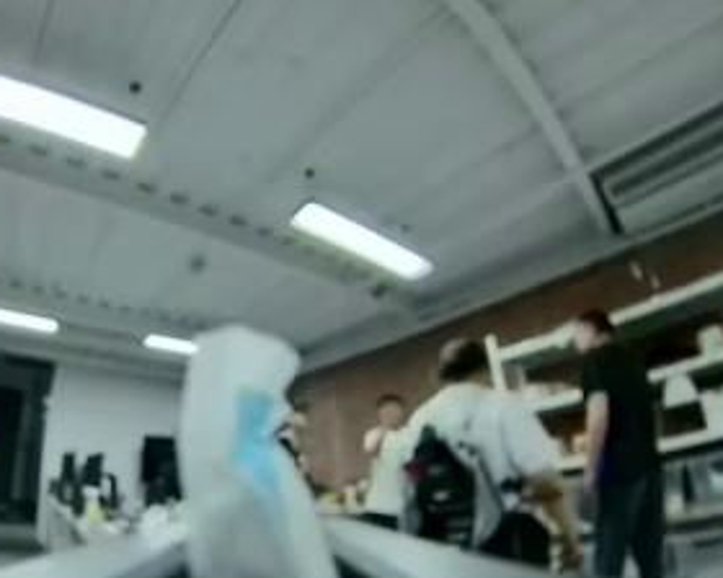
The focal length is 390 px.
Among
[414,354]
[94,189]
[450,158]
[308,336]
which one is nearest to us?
[94,189]

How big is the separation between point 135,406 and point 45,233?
2926 millimetres

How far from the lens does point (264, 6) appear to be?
1.48 m

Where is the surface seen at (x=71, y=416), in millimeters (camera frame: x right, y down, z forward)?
(-3520, 1573, 3736)

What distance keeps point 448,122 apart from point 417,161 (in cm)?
33.4

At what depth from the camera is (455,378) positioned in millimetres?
1517

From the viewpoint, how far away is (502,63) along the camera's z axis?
1.75 meters

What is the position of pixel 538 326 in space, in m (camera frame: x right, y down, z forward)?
(1.604, 0.314, 3.534)

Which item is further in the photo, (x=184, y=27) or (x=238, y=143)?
(x=238, y=143)

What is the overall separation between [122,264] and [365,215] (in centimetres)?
212.4

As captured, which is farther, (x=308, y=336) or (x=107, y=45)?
(x=308, y=336)

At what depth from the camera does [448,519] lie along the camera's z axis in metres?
1.20

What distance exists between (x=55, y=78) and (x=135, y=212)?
931 mm

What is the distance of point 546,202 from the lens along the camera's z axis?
302.3 cm

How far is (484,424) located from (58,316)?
12.764 ft

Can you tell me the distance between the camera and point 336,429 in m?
4.55

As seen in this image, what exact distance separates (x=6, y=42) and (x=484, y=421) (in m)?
2.57

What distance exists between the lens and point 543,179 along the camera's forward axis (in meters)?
2.80

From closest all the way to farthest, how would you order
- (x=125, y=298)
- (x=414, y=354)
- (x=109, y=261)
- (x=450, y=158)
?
1. (x=450, y=158)
2. (x=109, y=261)
3. (x=125, y=298)
4. (x=414, y=354)

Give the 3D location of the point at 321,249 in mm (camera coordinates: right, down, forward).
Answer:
(-327, -339, 3270)

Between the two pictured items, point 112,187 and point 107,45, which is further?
point 112,187

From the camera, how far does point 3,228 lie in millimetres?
2204

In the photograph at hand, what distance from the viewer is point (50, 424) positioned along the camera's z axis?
3522mm
